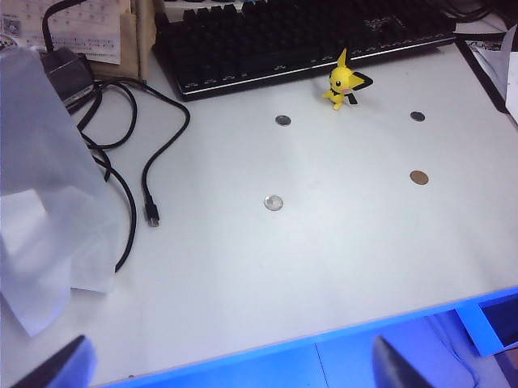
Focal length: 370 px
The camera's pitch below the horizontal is 53 deg.
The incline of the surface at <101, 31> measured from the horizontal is 63 deg.
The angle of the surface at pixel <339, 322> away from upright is 90 deg.
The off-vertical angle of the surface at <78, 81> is 4 deg.
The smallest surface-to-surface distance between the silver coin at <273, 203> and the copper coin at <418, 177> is 0.15 m.
